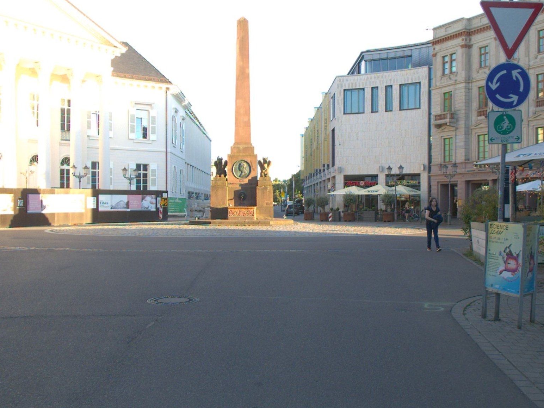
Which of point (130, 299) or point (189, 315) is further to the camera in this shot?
point (130, 299)

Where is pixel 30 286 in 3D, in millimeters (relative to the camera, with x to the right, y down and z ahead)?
(-4214, 1382, 10012)

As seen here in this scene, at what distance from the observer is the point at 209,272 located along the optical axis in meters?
12.1

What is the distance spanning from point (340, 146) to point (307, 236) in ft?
122

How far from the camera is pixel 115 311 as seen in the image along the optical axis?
25.4ft

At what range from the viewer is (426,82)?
181ft

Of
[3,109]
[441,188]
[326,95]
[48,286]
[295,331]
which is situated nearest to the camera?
[295,331]

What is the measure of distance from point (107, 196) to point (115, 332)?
133 ft

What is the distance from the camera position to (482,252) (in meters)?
15.0

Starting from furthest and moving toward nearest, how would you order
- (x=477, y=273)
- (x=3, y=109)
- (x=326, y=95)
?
(x=326, y=95) > (x=3, y=109) > (x=477, y=273)

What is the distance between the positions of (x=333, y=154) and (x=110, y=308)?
56.9 m

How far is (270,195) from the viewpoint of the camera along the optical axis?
32546mm

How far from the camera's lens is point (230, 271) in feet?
39.9

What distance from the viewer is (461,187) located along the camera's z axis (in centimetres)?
5100

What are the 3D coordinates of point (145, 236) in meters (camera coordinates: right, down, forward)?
(-5.14, 1.28, 23.18)

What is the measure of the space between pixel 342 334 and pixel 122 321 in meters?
2.70

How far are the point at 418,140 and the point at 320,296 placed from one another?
4899 centimetres

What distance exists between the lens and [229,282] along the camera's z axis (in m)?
10.8

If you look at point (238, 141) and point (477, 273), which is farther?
point (238, 141)

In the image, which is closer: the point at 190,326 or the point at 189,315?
the point at 190,326

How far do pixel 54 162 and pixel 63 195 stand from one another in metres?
9.79

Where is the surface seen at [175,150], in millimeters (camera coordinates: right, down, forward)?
(-10658, -5648, 62884)

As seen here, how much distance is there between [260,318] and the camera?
720 centimetres
